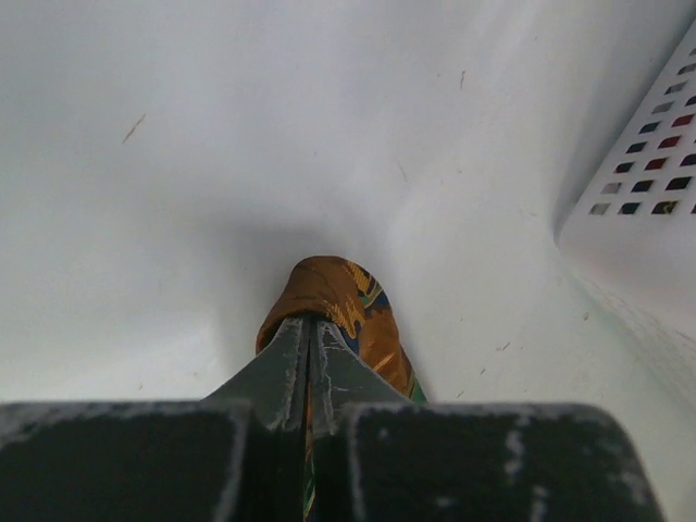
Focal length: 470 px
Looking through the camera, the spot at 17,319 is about 11.9 cm away.
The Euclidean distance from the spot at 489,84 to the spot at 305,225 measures 9.2 cm.
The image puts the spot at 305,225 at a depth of 15.6 cm.
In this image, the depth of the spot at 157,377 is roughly 14.2 cm.
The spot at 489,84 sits 18.2 cm from the camera.
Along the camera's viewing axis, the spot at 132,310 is 13.3 cm out.
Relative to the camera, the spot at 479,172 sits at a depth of 18.9 cm.
